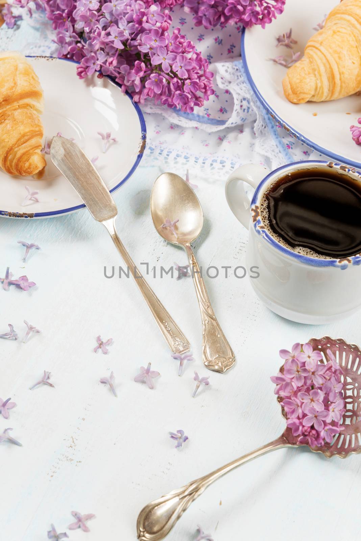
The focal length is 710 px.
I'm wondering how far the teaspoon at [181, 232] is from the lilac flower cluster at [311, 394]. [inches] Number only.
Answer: 5.6
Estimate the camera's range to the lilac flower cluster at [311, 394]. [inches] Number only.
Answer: 14.5
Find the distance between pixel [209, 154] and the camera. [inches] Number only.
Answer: 20.5
